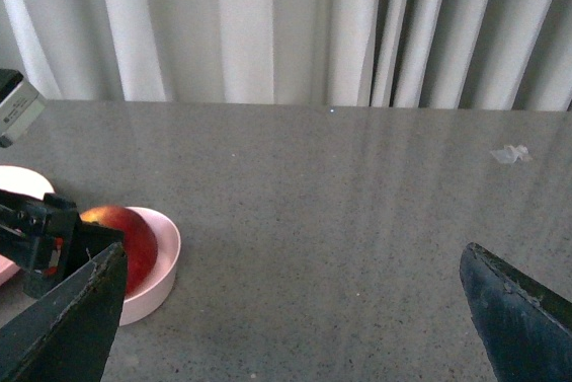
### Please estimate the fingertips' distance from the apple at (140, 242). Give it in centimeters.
28.4

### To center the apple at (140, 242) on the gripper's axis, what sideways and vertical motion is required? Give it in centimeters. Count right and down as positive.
(-11.5, 16.9)

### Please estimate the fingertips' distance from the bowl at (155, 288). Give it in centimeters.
26.7

